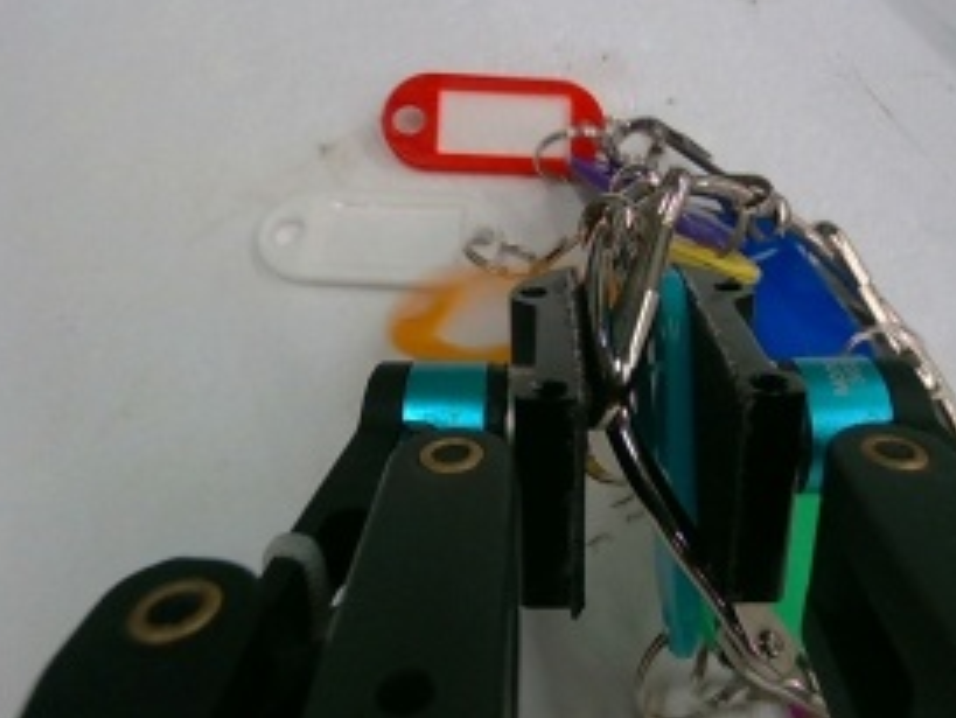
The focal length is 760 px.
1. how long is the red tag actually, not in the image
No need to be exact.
41mm
